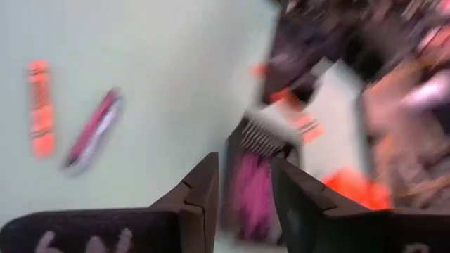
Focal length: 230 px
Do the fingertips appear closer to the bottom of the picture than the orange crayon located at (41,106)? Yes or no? yes
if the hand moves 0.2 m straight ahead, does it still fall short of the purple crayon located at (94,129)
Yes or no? no
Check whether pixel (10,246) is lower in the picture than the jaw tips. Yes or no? yes
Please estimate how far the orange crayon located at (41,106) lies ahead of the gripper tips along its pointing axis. about 101 mm
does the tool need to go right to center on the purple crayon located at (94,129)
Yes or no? no
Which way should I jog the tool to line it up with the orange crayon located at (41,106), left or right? left
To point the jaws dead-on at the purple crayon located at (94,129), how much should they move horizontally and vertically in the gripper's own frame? 141 mm left and 24 mm down
